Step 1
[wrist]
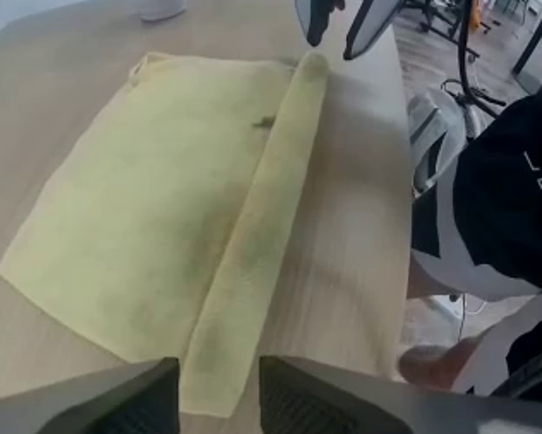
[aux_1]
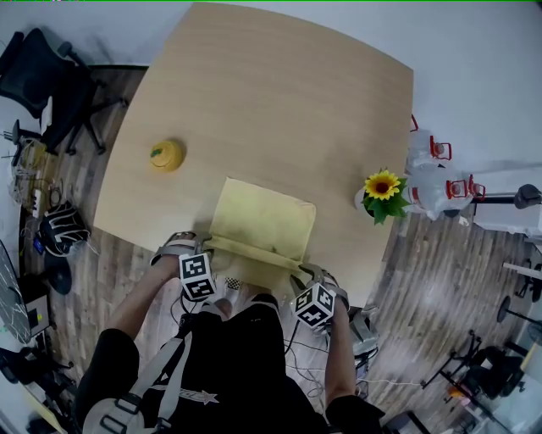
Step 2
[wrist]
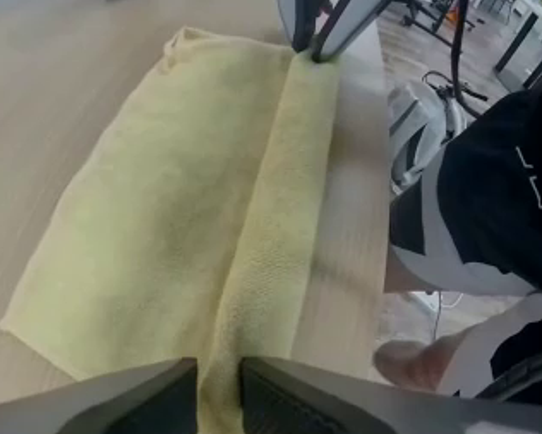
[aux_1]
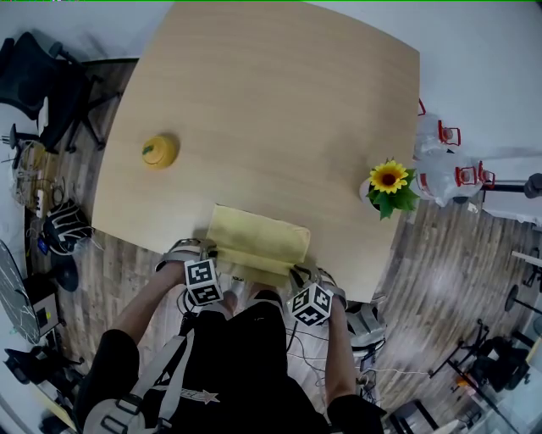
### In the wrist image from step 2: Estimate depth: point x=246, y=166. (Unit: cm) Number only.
15.6

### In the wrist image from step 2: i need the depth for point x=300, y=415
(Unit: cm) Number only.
6.5

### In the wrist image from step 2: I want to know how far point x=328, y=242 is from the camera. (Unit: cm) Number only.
14.3

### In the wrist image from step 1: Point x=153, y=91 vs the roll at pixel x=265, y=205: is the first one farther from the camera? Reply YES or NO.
YES

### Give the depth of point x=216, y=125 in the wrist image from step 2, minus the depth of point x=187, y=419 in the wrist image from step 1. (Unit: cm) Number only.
5.5

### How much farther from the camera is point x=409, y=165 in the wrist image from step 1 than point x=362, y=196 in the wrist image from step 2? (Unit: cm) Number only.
4.5

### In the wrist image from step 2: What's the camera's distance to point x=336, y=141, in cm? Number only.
17.6

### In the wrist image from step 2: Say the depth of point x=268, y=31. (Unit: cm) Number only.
23.4

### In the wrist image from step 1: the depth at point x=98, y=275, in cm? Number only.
14.3

